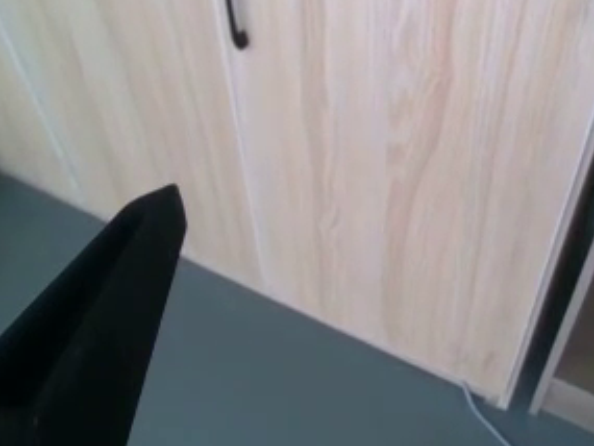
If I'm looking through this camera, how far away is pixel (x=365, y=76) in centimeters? 71.4
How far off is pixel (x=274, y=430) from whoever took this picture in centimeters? 106.7
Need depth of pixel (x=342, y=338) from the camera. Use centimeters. 115.2
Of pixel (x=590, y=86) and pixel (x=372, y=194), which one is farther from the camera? pixel (x=372, y=194)
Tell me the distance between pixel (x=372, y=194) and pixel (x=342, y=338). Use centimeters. 39.3
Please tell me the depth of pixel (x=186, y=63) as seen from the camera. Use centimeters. 85.3
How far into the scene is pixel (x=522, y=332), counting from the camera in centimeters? 86.3
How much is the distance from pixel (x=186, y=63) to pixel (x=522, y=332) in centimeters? 54.2
